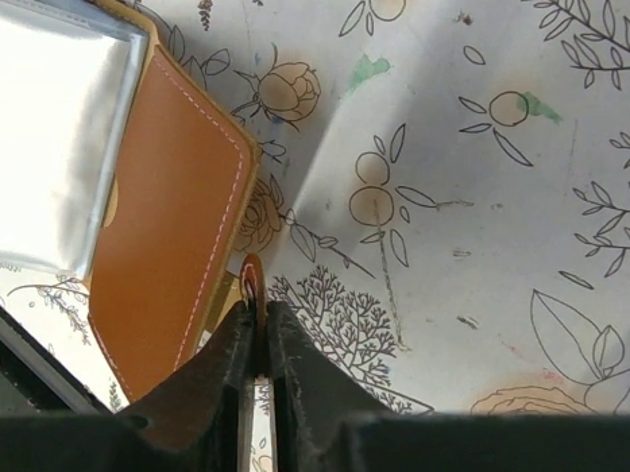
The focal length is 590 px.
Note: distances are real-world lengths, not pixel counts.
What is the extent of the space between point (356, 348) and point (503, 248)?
0.171ft

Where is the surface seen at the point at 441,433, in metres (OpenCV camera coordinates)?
(0.007, 0.011, 0.033)

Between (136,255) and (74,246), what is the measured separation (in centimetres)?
4.2

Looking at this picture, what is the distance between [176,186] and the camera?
0.15 metres

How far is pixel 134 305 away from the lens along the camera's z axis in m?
0.18

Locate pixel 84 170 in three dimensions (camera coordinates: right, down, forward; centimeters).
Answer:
(-7.7, -2.2, 18.7)

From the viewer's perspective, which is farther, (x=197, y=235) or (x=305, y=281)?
(x=305, y=281)

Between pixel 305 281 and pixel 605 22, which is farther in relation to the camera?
pixel 305 281

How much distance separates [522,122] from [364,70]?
40 millimetres

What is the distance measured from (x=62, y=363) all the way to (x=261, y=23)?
6.64 inches

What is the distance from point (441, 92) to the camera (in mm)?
143

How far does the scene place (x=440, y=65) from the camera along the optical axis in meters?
0.14

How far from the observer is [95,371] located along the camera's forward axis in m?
0.23

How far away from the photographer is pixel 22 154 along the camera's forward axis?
0.582 ft

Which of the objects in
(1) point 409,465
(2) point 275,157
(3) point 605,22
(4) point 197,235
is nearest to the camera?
(1) point 409,465

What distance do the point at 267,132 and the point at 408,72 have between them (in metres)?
0.04

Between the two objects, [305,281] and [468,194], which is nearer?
[468,194]

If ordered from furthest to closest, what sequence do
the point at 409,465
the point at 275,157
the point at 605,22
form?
the point at 275,157 → the point at 605,22 → the point at 409,465

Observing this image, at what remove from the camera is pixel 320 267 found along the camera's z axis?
0.17 meters

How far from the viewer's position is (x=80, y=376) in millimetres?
238

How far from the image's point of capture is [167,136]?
15.5 centimetres

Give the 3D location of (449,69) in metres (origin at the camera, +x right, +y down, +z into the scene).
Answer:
(0.031, -0.039, 0.141)
